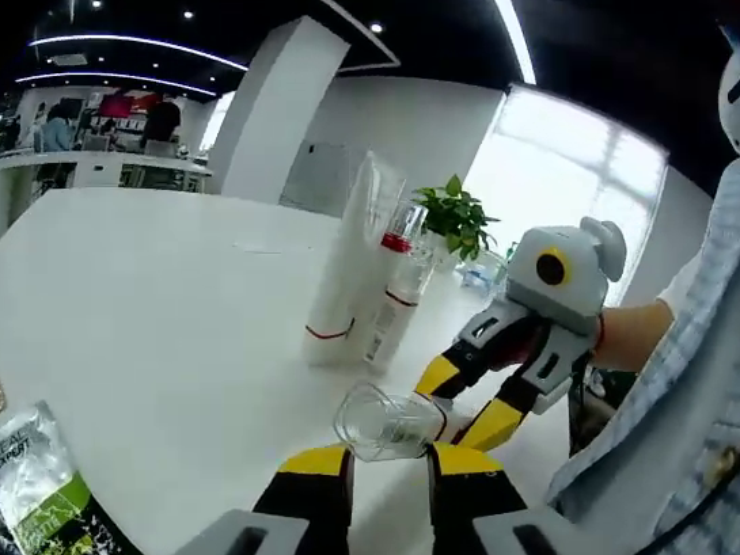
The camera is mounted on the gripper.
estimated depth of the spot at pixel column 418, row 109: 106.7 inches
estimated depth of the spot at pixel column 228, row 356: 8.4 inches
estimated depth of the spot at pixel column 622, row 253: 5.6 inches
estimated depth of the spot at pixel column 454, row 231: 43.1 inches
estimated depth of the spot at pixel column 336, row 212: 125.7 inches
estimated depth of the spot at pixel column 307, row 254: 23.0 inches
